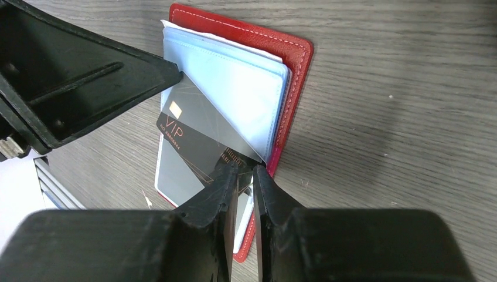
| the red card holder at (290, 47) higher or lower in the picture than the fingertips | Higher |
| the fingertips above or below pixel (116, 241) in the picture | Above |
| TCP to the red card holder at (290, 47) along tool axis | 34 millimetres |
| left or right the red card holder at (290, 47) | Right |
